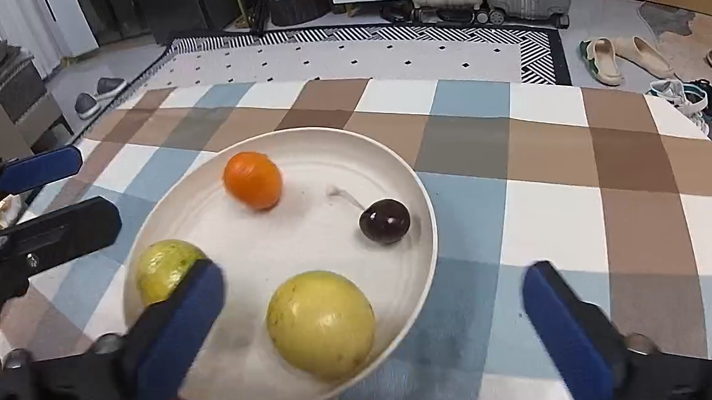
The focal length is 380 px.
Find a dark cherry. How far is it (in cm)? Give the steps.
Position in the image: (384, 221)
Edge pixels: (369, 238), (402, 204)
Size in the image = √((402 − 369)² + (238 − 204)²) = 47 px
True size ≈ 2.7 cm
Distance = focal length × true size / size in the image = 380 × 2.7 / 47 = 21.8 cm
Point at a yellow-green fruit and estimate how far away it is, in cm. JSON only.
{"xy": [319, 319], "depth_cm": 14.4}
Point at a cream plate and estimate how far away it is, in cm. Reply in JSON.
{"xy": [237, 375], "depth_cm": 17.1}
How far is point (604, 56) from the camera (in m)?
1.043
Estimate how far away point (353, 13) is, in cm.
164.6
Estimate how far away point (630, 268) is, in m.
0.175
